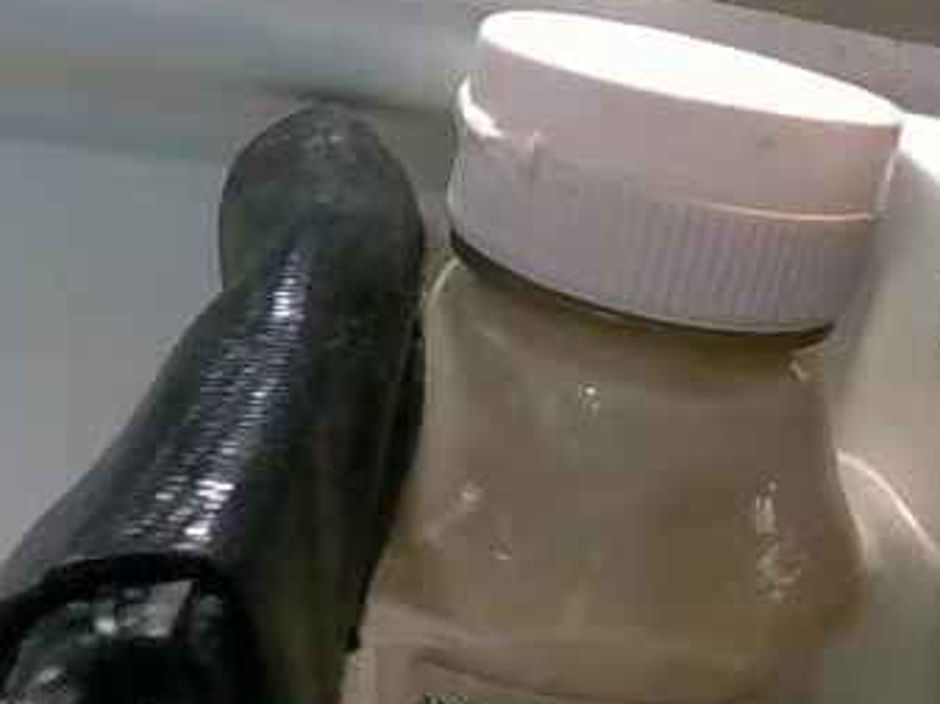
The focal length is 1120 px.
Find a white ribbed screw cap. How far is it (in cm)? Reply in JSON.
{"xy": [660, 176], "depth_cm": 8.1}
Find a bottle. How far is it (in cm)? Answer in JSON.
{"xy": [616, 580], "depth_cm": 8.7}
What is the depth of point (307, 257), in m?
0.08
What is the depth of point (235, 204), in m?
0.10
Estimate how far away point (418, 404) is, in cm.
8.7
